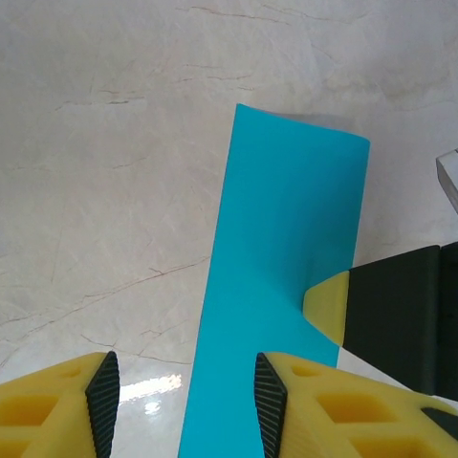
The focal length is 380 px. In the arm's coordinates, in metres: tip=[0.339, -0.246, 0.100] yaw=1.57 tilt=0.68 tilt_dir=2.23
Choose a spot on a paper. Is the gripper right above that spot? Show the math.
Paper: pixel (294, 185)
Where the gripper would land: (82, 304)
Offset right in the image ~ 0.124 m
Offset up in the image ~ 0.053 m
Image right, in the arm's axes = (cos(yaw), sin(yaw)) = (cos(1.57), sin(1.57)) = (0.001, 1.000)
Image up, in the arm's axes = (-sin(yaw), cos(yaw)) = (-1.000, 0.001)
Move = offset right * image right + offset up * image up = 0.124 * (0.001, 1.000) + 0.053 * (-1.000, 0.001) = (-0.053, 0.124) m
New position = tip + move = (0.339, -0.246) + (-0.053, 0.124) = (0.286, -0.122) m
Length of the move = sqrt((-0.053)**2 + 0.124**2) = 0.135 m
Lined up (within 0.02 m)? 0.135 >= 0.02, so no
